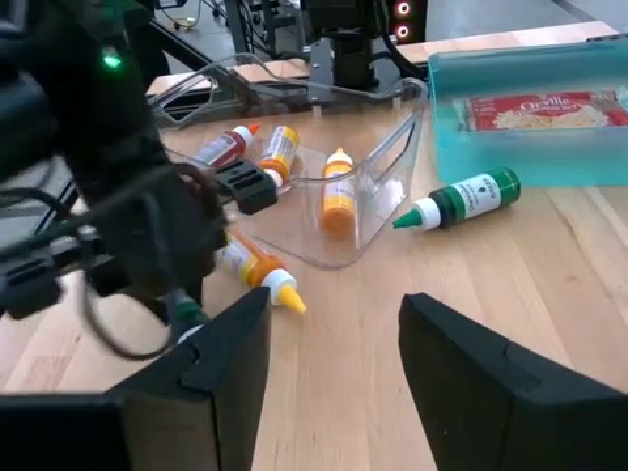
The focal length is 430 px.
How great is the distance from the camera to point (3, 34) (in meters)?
0.172

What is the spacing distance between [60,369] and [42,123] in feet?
0.761

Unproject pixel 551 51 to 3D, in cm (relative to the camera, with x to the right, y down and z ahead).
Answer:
(28.3, -21.9, 51.1)

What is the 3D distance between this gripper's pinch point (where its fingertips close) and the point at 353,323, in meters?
0.232

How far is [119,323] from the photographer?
360mm

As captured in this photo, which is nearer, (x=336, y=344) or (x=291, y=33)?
(x=336, y=344)

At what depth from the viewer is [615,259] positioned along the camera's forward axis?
13.77 inches

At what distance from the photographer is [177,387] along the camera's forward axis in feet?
0.188

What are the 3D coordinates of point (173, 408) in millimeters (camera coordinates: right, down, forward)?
(-14, 18, 43)

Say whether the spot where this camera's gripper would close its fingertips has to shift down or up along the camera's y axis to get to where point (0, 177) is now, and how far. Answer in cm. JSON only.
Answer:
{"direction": "up", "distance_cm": 4.3}

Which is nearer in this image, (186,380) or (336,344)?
(186,380)

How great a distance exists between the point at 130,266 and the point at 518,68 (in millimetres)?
506

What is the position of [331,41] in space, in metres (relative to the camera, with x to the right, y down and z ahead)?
(0.022, -0.251, 0.547)

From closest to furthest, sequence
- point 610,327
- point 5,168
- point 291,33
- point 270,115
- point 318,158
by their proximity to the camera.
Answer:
point 5,168, point 610,327, point 318,158, point 270,115, point 291,33

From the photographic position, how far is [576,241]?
368mm

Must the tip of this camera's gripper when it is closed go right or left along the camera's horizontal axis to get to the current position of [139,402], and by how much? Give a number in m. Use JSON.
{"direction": "left", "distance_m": 0.021}

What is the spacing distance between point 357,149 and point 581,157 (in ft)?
0.744

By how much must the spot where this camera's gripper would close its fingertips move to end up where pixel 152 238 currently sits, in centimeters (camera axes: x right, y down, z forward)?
(-9.1, -1.6, 10.9)

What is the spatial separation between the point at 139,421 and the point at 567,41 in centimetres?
79.0

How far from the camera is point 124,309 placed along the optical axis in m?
0.370

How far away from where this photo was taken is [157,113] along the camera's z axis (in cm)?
60.2

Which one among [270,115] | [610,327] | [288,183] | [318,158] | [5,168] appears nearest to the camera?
[5,168]

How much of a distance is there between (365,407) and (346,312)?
7.9cm

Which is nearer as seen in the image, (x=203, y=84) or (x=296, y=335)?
(x=296, y=335)

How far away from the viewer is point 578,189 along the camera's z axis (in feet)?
1.357

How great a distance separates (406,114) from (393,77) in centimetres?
6.7

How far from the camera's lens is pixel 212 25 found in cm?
305.3
